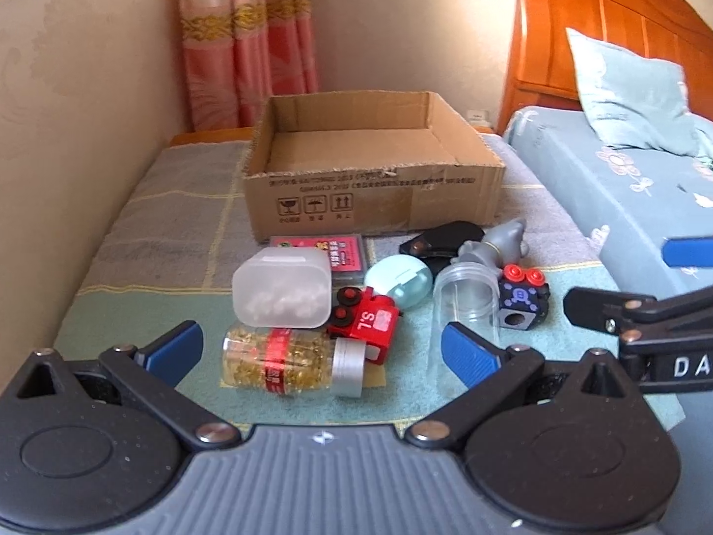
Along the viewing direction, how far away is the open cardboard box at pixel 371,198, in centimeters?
32.4 centimeters
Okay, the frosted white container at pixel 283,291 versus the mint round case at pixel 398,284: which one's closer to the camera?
the frosted white container
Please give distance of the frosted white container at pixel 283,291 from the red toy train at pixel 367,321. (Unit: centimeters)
6.2 centimeters
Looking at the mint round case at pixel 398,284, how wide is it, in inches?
2.0 inches
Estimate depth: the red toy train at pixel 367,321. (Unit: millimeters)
248 millimeters
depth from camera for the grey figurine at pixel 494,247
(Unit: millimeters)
284 millimeters
